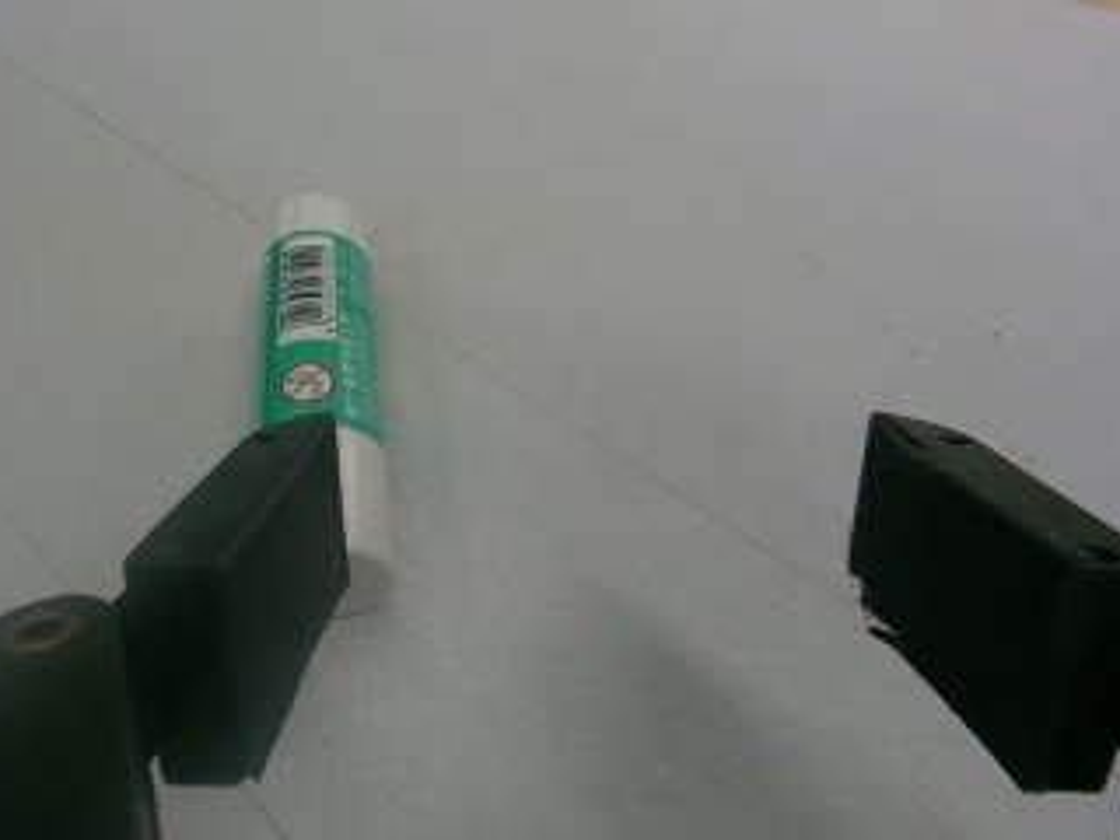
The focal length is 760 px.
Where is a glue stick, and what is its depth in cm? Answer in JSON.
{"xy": [316, 341], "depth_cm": 14.6}
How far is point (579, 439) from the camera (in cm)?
16.3
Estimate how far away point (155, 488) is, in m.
0.15
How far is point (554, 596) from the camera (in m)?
0.14
